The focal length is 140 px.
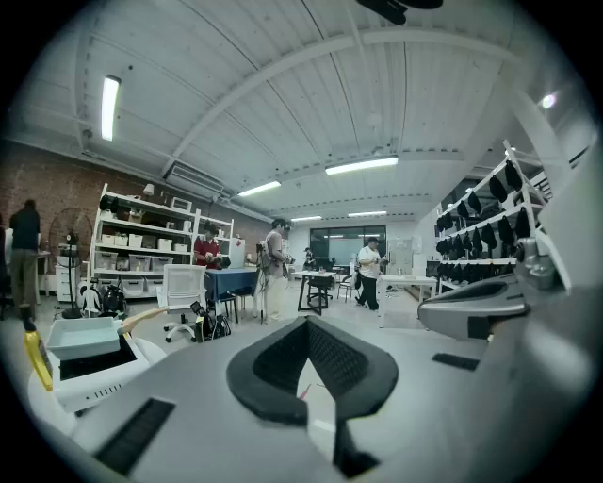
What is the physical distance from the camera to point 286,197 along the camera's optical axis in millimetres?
4116

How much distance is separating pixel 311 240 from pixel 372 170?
12.299 feet

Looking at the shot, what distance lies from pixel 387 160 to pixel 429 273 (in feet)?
15.131

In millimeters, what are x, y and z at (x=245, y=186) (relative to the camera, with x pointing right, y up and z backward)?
(-1534, 1558, -3419)

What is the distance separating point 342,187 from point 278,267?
2566 millimetres

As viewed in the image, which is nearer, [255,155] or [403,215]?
[255,155]

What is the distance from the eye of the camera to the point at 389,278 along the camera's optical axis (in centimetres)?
194.7

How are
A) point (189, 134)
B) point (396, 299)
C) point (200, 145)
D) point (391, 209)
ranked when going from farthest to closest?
point (391, 209) > point (396, 299) > point (200, 145) > point (189, 134)

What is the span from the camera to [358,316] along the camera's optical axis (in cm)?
236.0

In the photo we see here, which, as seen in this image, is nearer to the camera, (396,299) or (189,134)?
(189,134)

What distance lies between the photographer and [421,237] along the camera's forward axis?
461.0cm

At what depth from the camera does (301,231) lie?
5.637m

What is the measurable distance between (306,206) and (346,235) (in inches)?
76.93

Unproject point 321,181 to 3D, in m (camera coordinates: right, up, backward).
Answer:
(0.410, 1.486, -3.117)

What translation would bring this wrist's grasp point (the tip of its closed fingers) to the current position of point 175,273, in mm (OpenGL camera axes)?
(-1316, -226, -1040)

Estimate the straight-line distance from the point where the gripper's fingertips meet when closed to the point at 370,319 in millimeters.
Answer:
2692

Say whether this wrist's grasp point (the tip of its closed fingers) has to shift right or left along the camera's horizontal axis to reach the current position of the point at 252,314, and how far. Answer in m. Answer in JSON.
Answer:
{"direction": "left", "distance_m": 0.885}

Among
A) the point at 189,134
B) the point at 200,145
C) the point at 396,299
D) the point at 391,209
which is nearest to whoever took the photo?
the point at 189,134

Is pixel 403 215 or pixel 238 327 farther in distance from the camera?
pixel 403 215

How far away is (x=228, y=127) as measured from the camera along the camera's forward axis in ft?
5.179

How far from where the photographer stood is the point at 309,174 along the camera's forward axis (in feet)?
8.661

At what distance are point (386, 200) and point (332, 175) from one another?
1945mm

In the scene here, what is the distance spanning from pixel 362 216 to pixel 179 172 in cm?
571.9

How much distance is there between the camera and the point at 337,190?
350.3cm

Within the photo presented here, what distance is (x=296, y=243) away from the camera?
5.650m

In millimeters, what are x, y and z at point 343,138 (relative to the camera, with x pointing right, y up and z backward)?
(592, 1619, -1805)

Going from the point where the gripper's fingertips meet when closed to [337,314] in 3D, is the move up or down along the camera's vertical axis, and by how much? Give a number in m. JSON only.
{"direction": "down", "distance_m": 1.225}
